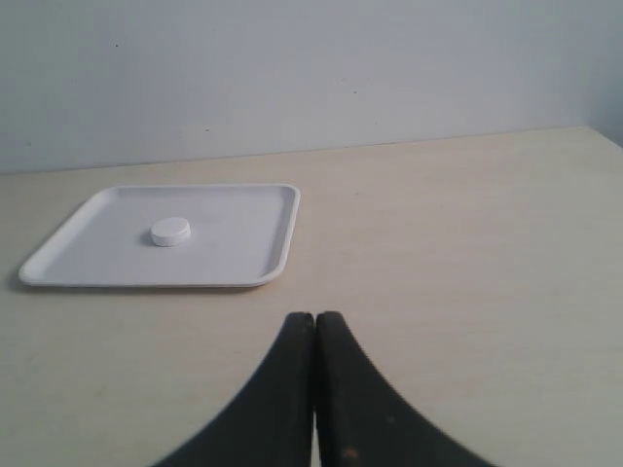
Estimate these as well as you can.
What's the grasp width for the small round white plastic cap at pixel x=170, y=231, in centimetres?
About 4.2 cm.
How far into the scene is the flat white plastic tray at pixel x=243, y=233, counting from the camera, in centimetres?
About 51.4 cm.
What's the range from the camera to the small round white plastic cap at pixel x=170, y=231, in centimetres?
About 50.9 cm.
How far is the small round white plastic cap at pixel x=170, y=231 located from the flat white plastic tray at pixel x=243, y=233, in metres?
About 0.077 m.
